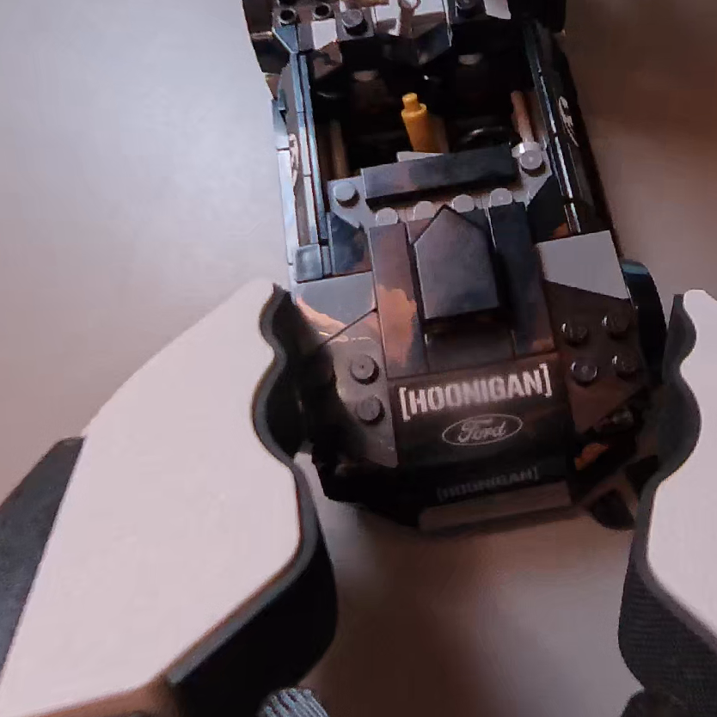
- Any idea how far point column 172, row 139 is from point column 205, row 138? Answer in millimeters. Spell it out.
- Nine millimetres
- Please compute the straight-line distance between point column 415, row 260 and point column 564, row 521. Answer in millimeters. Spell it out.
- Sixty-four millimetres
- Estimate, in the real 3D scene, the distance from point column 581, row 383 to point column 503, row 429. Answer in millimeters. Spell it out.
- Seventeen millimetres
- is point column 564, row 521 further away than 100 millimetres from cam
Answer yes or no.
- Yes
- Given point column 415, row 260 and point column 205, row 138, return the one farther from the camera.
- Point column 205, row 138
